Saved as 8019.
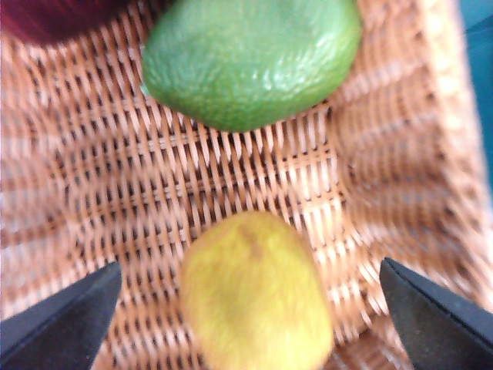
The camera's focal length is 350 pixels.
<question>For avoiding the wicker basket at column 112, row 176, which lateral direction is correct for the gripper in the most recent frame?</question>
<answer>right</answer>
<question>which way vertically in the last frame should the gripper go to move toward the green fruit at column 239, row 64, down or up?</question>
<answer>up</answer>
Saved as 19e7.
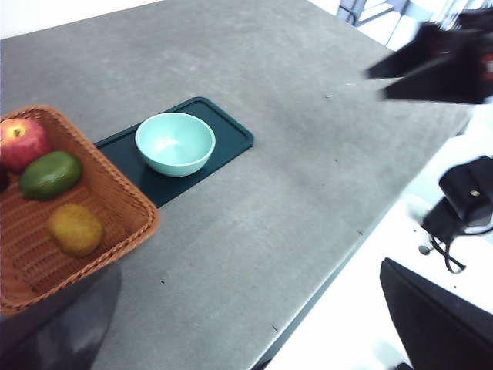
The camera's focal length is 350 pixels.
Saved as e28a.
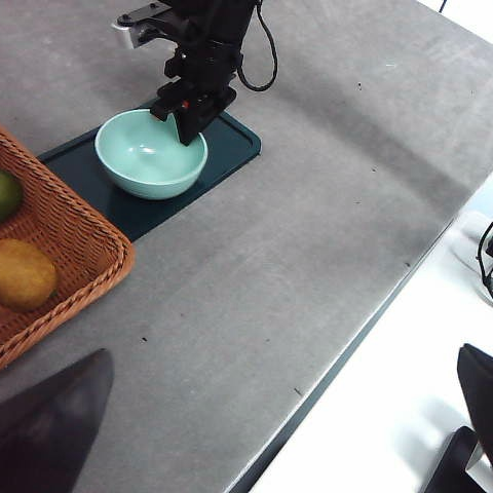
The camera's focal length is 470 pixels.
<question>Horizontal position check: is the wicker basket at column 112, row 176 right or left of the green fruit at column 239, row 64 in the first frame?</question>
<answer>left</answer>
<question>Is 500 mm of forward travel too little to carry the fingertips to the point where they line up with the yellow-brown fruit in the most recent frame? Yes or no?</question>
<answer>no</answer>
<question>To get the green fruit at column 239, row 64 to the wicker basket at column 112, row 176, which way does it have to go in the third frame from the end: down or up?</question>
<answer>down</answer>
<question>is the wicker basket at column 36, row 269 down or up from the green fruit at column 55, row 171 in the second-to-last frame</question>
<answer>down</answer>
